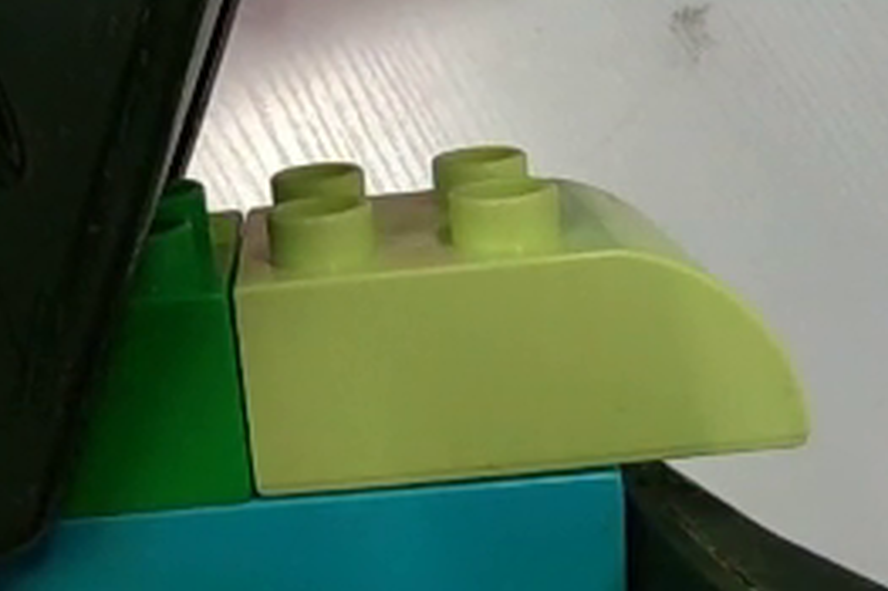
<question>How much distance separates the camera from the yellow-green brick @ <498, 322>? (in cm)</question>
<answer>The yellow-green brick @ <498, 322> sits about 11.5 centimetres away.</answer>
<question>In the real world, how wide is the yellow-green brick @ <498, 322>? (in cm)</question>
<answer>About 3.0 centimetres.</answer>
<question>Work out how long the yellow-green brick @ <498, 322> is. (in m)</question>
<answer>It comes to about 0.043 metres.</answer>
